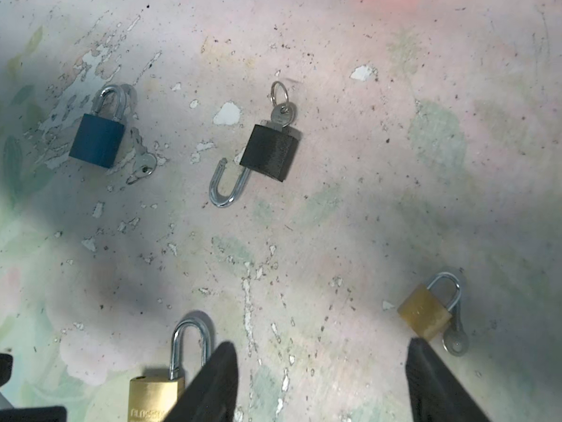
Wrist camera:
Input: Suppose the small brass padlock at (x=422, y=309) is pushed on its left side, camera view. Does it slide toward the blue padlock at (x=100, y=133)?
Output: no
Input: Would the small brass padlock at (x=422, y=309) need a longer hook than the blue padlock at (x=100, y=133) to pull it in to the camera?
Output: no
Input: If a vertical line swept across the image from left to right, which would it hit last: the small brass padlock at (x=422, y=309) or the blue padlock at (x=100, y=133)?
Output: the small brass padlock
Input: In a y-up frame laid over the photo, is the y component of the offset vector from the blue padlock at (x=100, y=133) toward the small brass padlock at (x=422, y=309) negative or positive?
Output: negative
